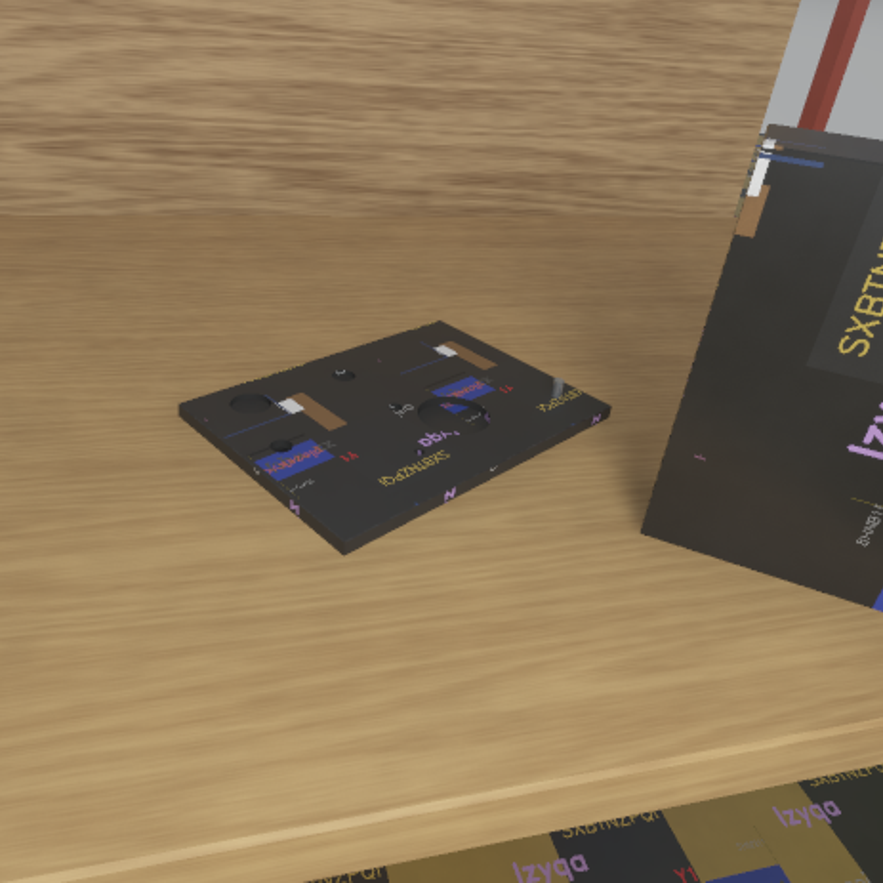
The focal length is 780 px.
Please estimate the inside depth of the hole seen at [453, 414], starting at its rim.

approx. 5 millimetres

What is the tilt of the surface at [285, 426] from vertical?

approx. 90°

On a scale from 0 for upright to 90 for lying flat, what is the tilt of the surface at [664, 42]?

approx. 0°

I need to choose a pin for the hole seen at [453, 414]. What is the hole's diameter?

approx. 41 millimetres

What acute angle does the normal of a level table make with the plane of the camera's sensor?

approx. 33°

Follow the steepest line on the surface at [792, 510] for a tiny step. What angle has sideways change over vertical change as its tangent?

approx. 0°

